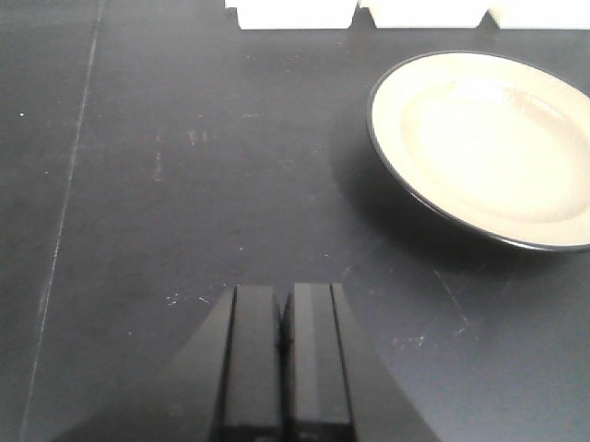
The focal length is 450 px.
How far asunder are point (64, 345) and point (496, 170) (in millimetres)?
345

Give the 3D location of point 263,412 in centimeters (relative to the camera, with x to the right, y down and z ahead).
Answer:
(-0.3, 3.4, 7.5)

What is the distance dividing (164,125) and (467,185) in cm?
27.5

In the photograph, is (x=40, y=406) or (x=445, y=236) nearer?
(x=40, y=406)

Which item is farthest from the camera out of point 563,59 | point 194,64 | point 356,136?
point 563,59

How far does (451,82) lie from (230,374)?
390 mm

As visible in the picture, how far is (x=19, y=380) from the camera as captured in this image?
11.22 inches

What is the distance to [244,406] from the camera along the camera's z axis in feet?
0.25

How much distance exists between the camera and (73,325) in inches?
12.15

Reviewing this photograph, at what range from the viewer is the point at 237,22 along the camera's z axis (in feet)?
1.80

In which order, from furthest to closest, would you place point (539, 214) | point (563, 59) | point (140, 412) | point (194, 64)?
point (563, 59) > point (194, 64) > point (539, 214) > point (140, 412)

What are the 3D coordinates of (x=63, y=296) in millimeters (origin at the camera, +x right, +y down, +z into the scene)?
(-153, 66, 321)

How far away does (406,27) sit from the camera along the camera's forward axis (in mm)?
559

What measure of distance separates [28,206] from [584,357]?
0.42 m

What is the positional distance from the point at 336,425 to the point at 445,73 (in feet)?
1.30

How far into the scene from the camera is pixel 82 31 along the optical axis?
51.8 cm

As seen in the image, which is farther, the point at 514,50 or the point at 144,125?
the point at 514,50

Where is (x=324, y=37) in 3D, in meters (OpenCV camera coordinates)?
(0.048, -0.195, 0.541)

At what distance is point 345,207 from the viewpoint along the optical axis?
383 mm

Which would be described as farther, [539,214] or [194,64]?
[194,64]

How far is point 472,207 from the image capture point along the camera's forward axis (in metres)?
0.34

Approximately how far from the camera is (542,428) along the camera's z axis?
0.940 ft

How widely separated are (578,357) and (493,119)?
19.9 centimetres
